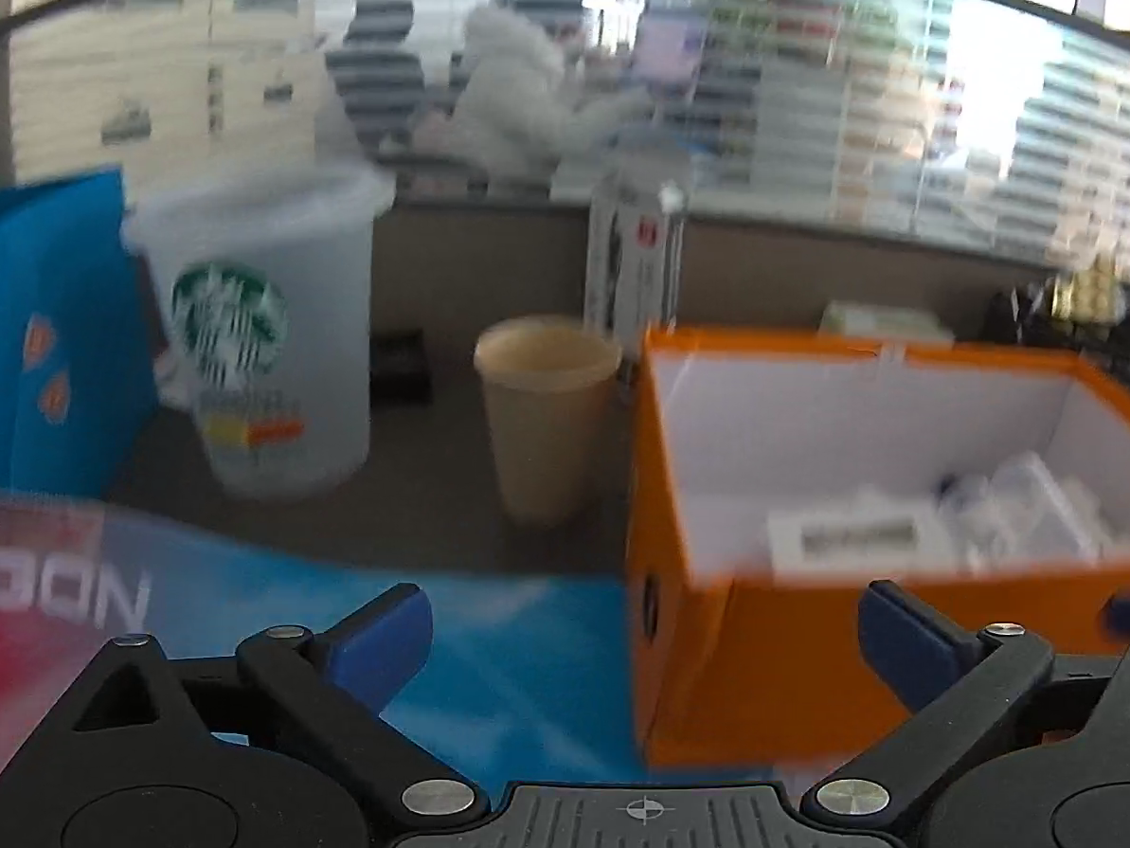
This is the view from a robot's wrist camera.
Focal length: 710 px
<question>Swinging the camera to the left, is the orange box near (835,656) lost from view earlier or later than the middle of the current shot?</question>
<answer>earlier</answer>
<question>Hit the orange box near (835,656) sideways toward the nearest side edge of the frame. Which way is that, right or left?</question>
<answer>right</answer>
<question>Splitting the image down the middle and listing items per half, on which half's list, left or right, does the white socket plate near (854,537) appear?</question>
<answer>right</answer>
